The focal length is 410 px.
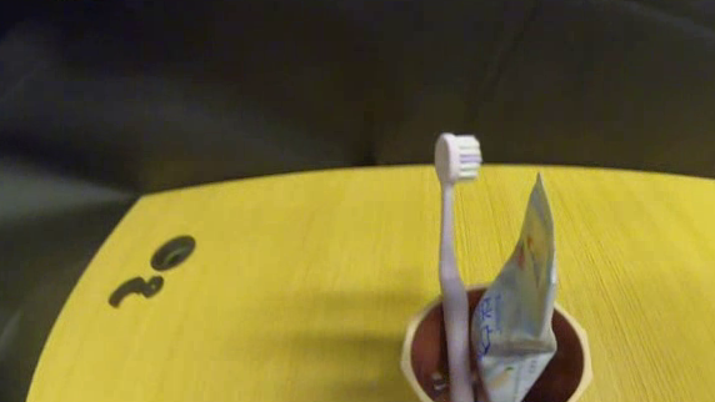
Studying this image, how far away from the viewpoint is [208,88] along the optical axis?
372mm

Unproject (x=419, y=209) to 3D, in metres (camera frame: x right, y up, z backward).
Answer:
(0.059, -0.009, -0.385)

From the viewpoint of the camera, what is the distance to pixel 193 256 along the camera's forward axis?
38.1 cm

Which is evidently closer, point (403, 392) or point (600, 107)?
point (403, 392)

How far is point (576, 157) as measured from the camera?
393 millimetres

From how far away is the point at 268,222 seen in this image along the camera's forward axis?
0.406 m

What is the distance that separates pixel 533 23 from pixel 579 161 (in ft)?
0.652

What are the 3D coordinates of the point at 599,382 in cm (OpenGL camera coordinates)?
(14.8, -12.7, -19.1)

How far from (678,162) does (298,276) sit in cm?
43.7

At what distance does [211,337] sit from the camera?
28.4 cm

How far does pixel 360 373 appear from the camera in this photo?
0.235 m

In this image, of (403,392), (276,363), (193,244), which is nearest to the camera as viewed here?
(403,392)

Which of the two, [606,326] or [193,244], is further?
[193,244]

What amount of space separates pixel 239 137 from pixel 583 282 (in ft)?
1.226

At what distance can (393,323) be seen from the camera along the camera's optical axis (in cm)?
26.8

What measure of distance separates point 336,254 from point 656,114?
349 mm

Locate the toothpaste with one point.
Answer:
(518, 308)

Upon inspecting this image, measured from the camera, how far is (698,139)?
329 millimetres
